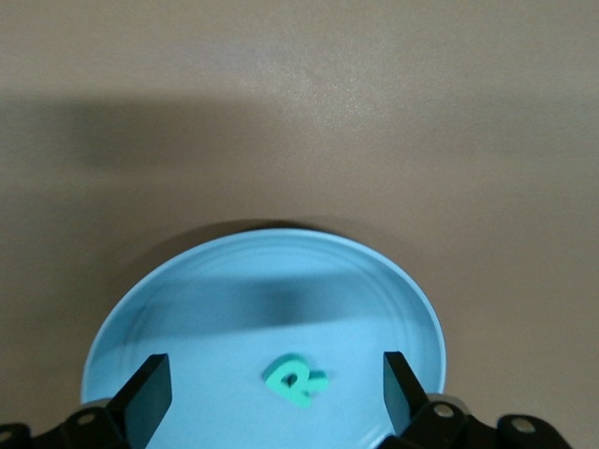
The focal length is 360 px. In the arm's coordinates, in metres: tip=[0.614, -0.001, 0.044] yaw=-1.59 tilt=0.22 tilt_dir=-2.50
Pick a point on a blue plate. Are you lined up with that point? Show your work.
Blue plate: pixel (246, 299)
Going straight down, the gripper lands at: (271, 311)
Error right in the image ≈ -0.014 m
Error up in the image ≈ 0.009 m
Image right, in the arm's axes = (cos(yaw), sin(yaw)) = (cos(-1.59), sin(-1.59)) = (-0.019, -1.000)
Image up, in the arm's axes = (-sin(yaw), cos(yaw)) = (1.000, -0.019)
Move = error right × image right + error up × image up = -0.014 × (-0.019, -1.000) + 0.009 × (1.000, -0.019) = (0.009, 0.014) m
Goal = tip + move = (0.614, -0.001) + (0.009, 0.014) = (0.623, 0.013) m
Length of the move = √(0.009² + 0.014²) = 0.017 m
Lined up (within 0.02 m)? 0.017 < 0.02, so yes
